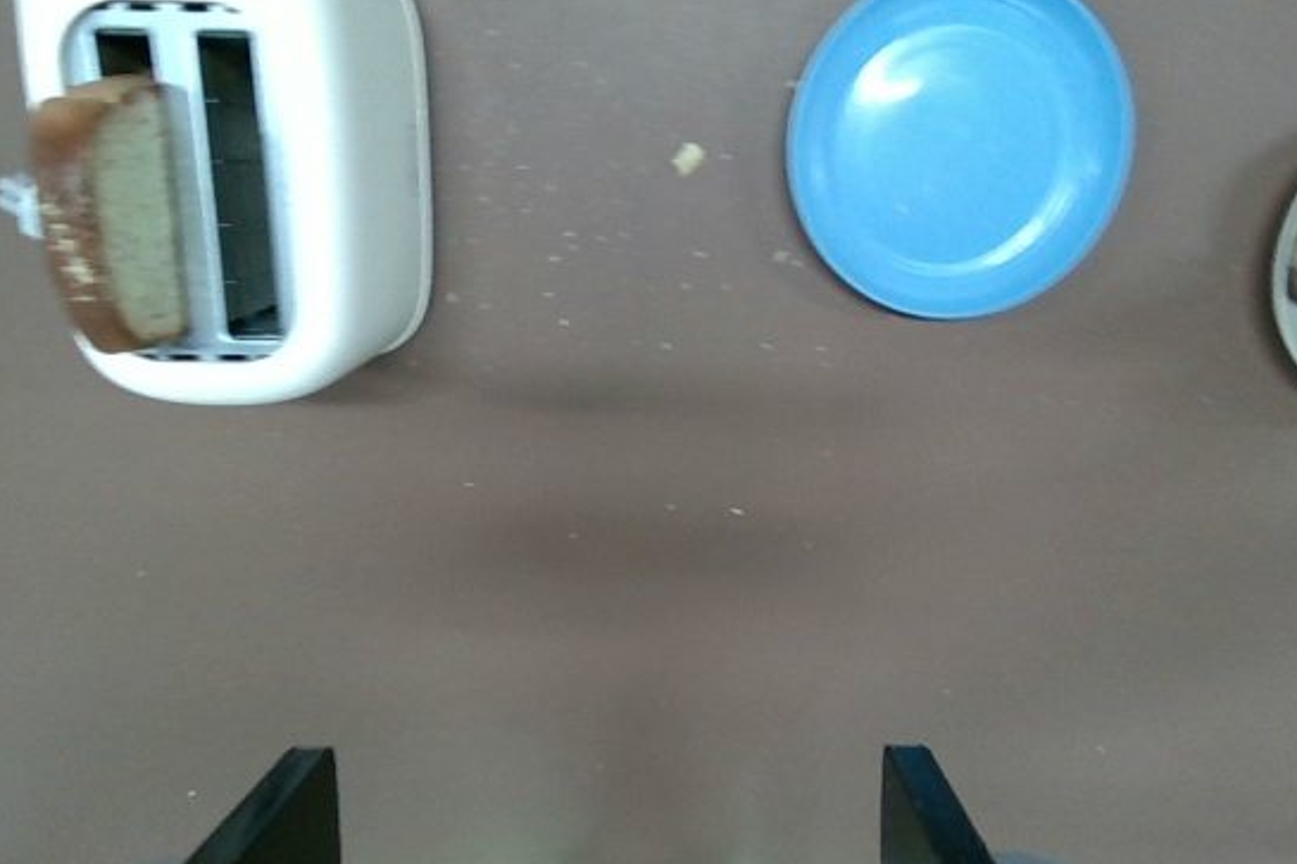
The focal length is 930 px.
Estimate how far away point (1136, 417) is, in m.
0.601
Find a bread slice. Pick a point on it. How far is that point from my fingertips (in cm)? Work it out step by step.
Where the fingertips would meet: pixel (613, 766), depth ~ 16.4 cm
Bread slice: pixel (101, 139), depth ~ 33.9 cm
Forward = object depth - fingertip depth = 33.9 - 16.4 = 17.5 cm
Right of the fingertips ~ -20.1 cm
Down from the fingertips ~ -16.6 cm
Distance = sqrt(forward**2 + right**2 + down**2) = sqrt(17.5**2 + (-20.1)**2 + (-16.6)**2) = 31.4 cm
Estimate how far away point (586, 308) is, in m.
0.573
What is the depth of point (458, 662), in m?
0.636
